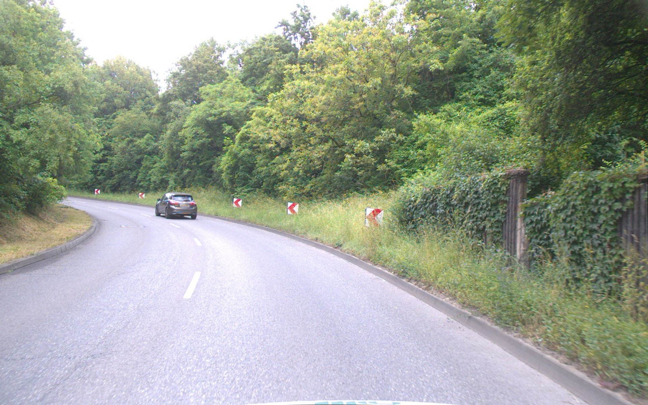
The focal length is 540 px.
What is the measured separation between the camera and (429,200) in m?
12.3

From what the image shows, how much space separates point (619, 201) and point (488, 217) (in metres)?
3.40

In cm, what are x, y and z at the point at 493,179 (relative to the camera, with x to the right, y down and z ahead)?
(283, -33, 936)

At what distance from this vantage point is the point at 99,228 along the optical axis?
23.4 m

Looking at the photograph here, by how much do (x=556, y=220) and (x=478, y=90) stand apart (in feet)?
55.5

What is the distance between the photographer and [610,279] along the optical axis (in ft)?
20.9

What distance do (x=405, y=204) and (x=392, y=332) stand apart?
24.3 feet

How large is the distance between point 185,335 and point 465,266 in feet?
14.8

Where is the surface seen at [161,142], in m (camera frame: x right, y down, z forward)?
(-16.71, -5.37, 54.41)

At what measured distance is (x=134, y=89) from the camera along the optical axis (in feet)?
218

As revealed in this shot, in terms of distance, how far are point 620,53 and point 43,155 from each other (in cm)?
1300

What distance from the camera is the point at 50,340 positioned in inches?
232

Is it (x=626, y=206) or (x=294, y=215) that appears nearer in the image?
(x=626, y=206)

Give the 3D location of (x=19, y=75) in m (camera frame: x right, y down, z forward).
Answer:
(-7.38, -2.81, 12.96)

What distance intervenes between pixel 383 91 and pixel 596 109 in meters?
16.7

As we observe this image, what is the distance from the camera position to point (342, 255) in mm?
14697

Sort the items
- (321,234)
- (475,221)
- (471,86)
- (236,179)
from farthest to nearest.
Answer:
(236,179), (471,86), (321,234), (475,221)

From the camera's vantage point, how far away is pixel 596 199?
666 cm

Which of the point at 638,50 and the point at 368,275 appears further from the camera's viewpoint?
the point at 368,275

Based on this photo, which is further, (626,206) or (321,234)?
(321,234)

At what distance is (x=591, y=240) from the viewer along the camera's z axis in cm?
666

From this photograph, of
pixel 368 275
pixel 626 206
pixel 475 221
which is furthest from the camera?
pixel 368 275

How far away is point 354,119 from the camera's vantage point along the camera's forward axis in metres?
26.3
